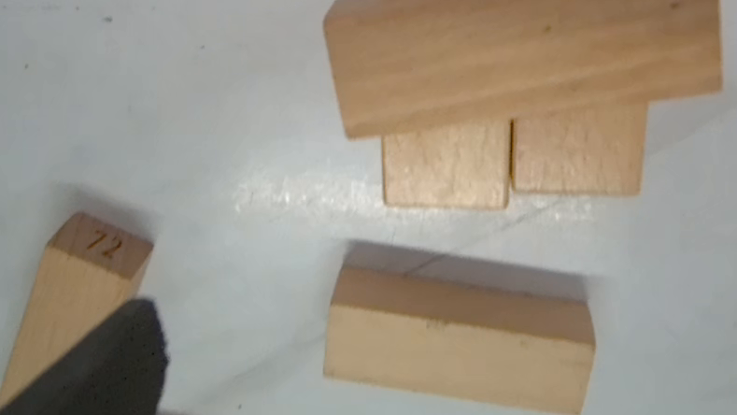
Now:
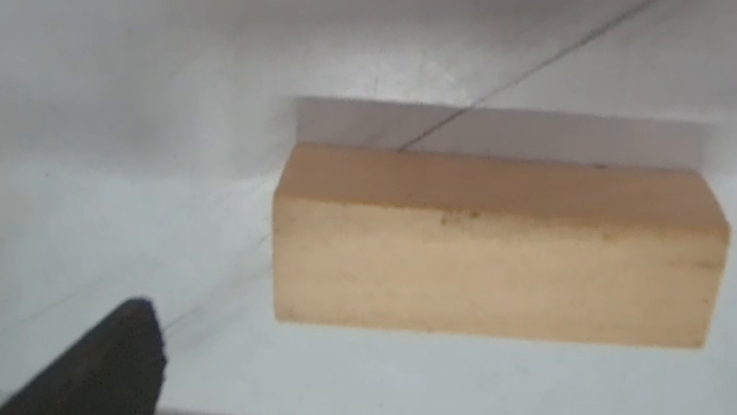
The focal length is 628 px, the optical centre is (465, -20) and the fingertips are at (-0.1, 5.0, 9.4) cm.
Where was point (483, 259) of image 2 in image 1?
[449, 349]
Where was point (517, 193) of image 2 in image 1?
[472, 310]
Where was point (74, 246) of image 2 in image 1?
[199, 316]
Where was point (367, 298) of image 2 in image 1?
[379, 368]
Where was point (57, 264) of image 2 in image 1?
[186, 326]
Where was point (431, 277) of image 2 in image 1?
[417, 357]
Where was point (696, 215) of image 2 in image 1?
[577, 333]
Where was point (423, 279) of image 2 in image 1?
[413, 359]
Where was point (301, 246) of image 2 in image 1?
[342, 333]
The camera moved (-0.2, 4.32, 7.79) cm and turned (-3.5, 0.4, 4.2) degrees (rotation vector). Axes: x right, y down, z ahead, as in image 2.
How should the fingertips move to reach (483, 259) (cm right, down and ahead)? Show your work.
Match in image 1: (449, 349)
Lens distortion: small, but non-square pixels can throw off triangulation
Estimated depth ≈ 10.4 cm
Right of the camera ≈ 0.3 cm
Down from the camera ≈ 4.3 cm
From the fingertips = (right, down, depth) − fingertips = (0.3, 4.3, 10.4) − (-0.1, 5.0, 9.4) = (0.4, -0.7, 1.0) cm
Is that point where the fingertips would close? maybe
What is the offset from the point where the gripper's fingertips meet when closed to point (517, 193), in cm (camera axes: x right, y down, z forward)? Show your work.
Match in image 1: (472, 310)
Lens distortion: small, but non-square pixels can throw off triangulation
Estimated depth ≈ 10.6 cm
Right of the camera ≈ 0.9 cm
Down from the camera ≈ 3.4 cm
From the fingertips = (right, down, depth) − fingertips = (0.9, 3.4, 10.6) − (-0.1, 5.0, 9.4) = (1.0, -1.6, 1.2) cm
Is that point where the fingertips would close? no
